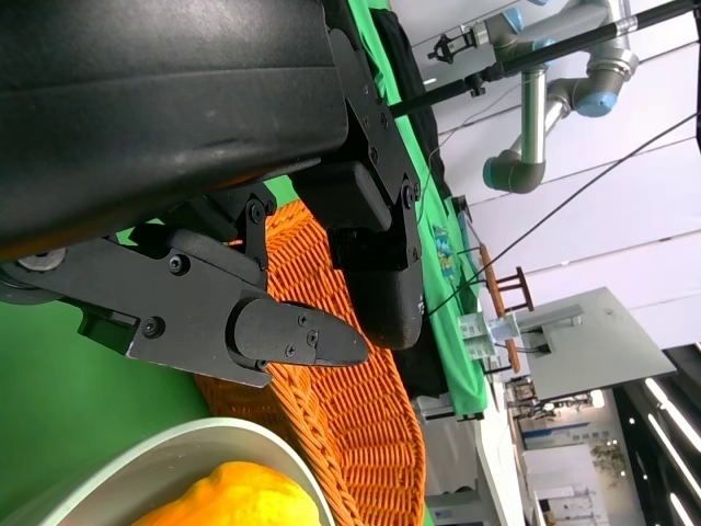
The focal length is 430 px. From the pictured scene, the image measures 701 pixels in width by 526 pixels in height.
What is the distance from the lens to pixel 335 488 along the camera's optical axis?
0.815 ft

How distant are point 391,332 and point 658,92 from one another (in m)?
1.903

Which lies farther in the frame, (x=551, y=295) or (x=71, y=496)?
(x=551, y=295)

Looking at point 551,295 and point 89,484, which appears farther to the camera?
point 551,295

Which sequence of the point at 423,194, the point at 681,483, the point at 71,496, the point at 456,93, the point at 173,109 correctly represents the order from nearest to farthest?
the point at 173,109 → the point at 71,496 → the point at 456,93 → the point at 423,194 → the point at 681,483

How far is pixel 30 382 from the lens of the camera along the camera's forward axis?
19.8 cm

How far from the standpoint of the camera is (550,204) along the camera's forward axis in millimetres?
1834

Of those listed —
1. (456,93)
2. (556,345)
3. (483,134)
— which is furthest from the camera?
(483,134)

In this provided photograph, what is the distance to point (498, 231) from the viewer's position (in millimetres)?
1923

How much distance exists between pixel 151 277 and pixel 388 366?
0.356 meters

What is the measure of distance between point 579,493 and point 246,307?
5.389 metres

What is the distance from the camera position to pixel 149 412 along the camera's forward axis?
0.827ft

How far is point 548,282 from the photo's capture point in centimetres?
191.9

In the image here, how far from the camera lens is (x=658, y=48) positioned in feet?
4.907

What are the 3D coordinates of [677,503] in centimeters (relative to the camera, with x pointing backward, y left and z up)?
(-454.5, -342.2, -256.5)

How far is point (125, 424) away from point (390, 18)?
1039 millimetres

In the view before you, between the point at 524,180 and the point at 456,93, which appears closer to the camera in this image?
the point at 456,93

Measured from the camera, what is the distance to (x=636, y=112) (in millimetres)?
1607

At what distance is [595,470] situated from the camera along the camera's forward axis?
14.260 feet

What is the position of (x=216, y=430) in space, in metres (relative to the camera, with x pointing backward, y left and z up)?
(-0.177, 0.059, -0.069)

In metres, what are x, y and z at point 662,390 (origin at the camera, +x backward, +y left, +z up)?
(-4.301, -3.088, -1.283)

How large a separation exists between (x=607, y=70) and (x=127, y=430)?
158.8 cm

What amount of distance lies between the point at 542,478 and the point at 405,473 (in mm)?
4915
